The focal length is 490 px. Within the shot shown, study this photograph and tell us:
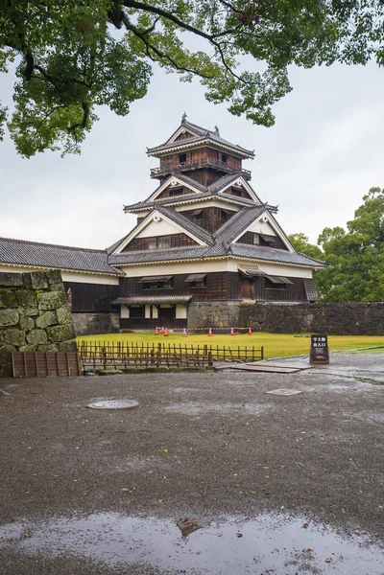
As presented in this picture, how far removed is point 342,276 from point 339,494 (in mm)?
45516

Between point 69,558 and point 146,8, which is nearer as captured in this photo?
point 69,558

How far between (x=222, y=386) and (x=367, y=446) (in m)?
4.99

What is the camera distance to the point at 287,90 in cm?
1664

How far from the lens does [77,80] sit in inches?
575

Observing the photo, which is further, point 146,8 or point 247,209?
point 247,209

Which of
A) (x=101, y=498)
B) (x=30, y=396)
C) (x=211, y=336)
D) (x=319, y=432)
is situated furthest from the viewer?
(x=211, y=336)

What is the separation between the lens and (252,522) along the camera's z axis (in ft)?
13.9

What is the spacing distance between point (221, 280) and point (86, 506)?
34.6 metres

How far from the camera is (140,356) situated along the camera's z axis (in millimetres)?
16031

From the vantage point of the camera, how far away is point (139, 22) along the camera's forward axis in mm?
17000

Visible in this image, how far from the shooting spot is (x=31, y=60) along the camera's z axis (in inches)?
544

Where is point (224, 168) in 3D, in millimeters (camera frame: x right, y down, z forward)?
(3005, -11166, 45969)

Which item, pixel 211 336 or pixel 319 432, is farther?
pixel 211 336

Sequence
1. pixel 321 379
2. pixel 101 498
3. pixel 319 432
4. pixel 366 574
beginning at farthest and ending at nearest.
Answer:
pixel 321 379 > pixel 319 432 > pixel 101 498 > pixel 366 574

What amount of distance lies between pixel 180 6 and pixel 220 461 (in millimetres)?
14399

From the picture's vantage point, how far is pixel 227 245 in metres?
38.4

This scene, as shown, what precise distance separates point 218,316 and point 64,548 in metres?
34.8

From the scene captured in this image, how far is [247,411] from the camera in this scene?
841 cm

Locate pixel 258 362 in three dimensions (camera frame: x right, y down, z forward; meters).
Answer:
(2.25, 2.54, 16.58)

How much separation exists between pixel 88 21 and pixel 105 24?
184 cm

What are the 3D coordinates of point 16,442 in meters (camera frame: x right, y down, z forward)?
(-2.27, 2.01, 6.39)

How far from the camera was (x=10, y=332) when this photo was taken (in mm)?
12148
